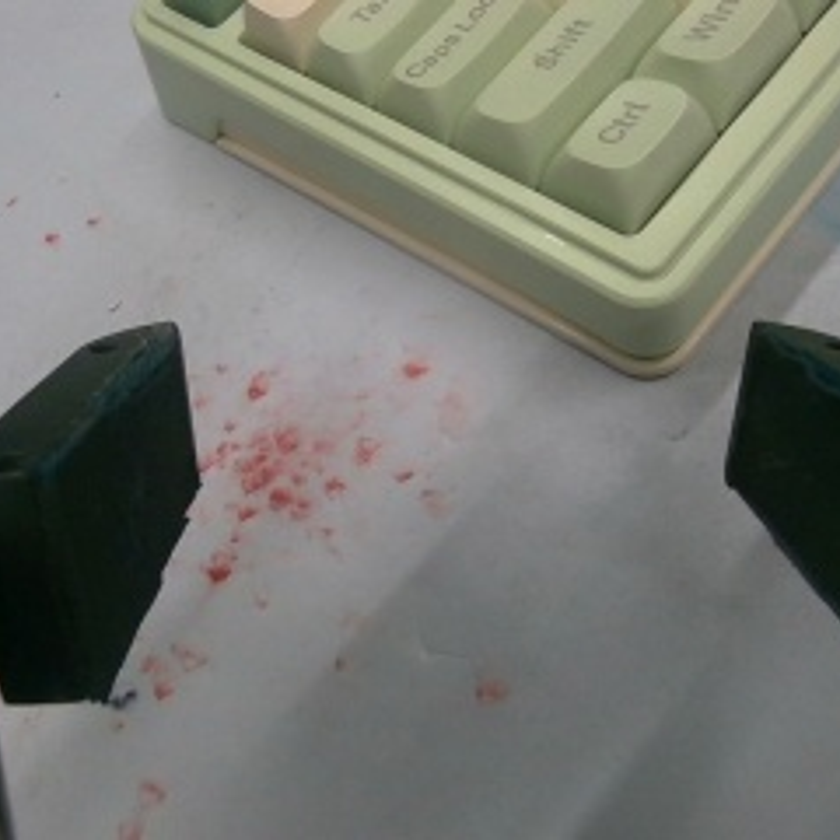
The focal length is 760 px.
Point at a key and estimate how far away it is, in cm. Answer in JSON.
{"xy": [642, 138], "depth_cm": 11.1}
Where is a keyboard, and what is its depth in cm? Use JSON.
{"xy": [589, 148], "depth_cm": 11.3}
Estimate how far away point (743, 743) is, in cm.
10.0
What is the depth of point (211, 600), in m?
0.132
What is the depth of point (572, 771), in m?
0.104
